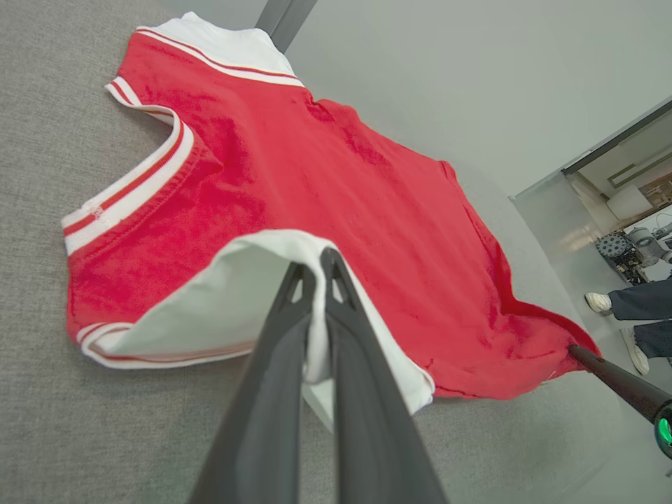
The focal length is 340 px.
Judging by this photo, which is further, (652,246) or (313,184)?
(652,246)

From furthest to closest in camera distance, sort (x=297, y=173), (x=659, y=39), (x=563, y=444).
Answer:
(x=659, y=39) → (x=563, y=444) → (x=297, y=173)

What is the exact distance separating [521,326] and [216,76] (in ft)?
1.200

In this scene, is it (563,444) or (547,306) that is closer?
(563,444)

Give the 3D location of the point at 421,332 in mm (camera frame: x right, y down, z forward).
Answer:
(67, 63, 278)

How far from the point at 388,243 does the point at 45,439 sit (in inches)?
10.00

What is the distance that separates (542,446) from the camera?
34.5 cm

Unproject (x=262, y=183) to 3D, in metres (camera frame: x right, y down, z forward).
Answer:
(-0.048, -0.045, 0.219)

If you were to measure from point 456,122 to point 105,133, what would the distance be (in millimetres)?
882

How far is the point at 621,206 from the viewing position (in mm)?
3962

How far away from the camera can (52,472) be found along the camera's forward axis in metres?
0.116

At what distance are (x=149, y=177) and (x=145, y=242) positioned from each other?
0.037 metres

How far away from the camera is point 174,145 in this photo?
0.189 metres

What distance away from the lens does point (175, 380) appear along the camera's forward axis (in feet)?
0.507

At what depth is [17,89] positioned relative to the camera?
0.161 metres

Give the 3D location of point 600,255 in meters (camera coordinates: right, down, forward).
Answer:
(2.508, 0.027, 3.449)

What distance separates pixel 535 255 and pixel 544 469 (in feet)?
1.168

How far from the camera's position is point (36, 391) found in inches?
4.74

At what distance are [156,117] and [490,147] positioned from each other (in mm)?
998

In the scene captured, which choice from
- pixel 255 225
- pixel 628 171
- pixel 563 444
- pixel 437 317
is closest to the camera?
pixel 255 225

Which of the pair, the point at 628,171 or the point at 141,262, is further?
the point at 628,171

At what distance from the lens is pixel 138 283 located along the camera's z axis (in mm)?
158

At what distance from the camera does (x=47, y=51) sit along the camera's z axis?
7.26 inches
